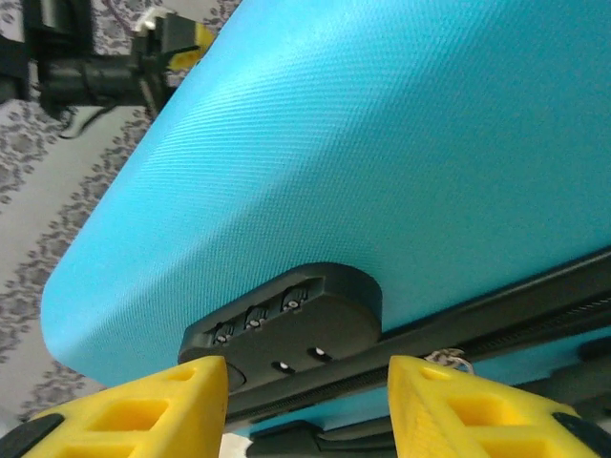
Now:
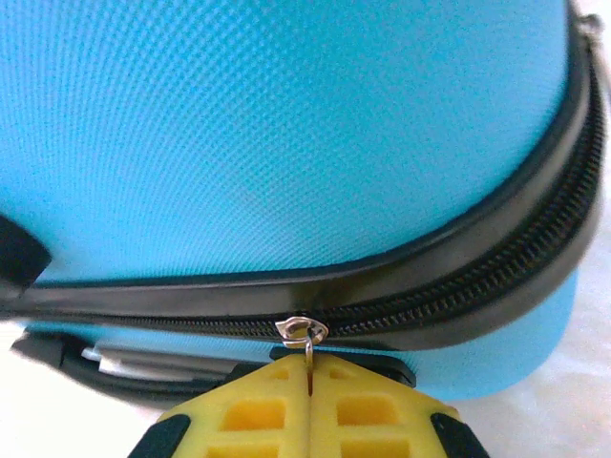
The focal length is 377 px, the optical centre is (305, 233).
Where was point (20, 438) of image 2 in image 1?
out of view
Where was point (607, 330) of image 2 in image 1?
out of view
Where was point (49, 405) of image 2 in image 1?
out of view
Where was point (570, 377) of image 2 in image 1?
out of view
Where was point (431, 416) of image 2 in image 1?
on the gripper
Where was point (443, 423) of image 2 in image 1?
on the gripper
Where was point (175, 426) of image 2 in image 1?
on the gripper
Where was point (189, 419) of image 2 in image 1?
on the gripper
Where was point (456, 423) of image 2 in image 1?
on the gripper
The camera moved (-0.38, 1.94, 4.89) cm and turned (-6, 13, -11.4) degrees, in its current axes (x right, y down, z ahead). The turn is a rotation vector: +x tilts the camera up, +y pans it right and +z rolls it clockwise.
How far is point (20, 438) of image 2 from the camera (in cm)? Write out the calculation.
Match in image 1: out of view, so can't triangulate
Estimated depth ≈ 28.1 cm
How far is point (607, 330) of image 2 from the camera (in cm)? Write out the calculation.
Match in image 1: out of view, so can't triangulate
Estimated depth ≈ 14.7 cm
